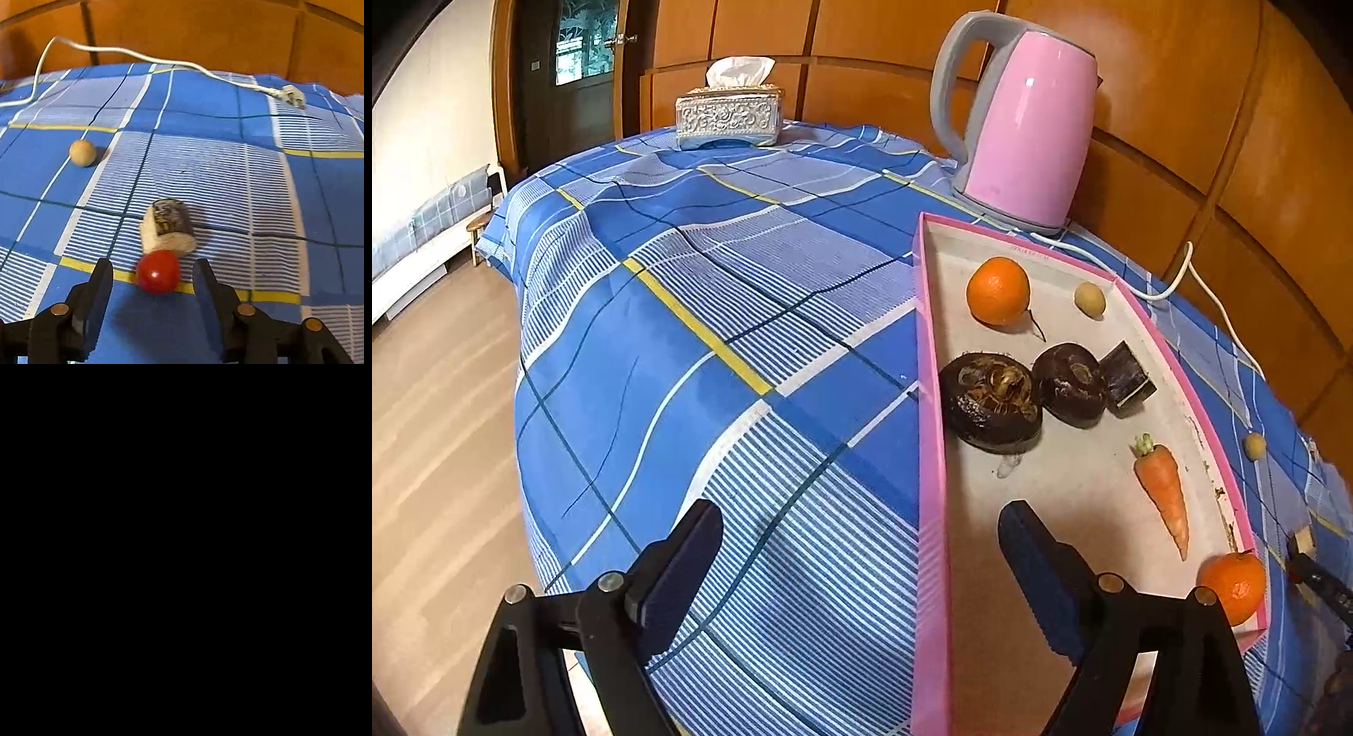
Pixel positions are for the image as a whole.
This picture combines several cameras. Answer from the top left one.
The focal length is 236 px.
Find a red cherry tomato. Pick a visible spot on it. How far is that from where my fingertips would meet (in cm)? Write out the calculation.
Where the fingertips would meet: at (154, 266), depth: about 12.9 cm
Red cherry tomato: at (157, 272), depth: about 12.2 cm
Forward = object depth - fingertip depth = 12.2 - 12.9 = -0.7 cm
Right of the fingertips: about 0.2 cm
Down from the fingertips: about 0.1 cm
Straight-line distance = sqrt(forward^2 + right^2 + down^2) = sqrt((-0.7)^2 + 0.2^2 + 0.1^2) = 0.7 cm
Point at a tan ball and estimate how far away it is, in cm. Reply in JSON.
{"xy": [82, 152], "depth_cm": 20.2}
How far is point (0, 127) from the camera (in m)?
0.279
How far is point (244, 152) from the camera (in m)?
0.216
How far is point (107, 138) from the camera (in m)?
0.242
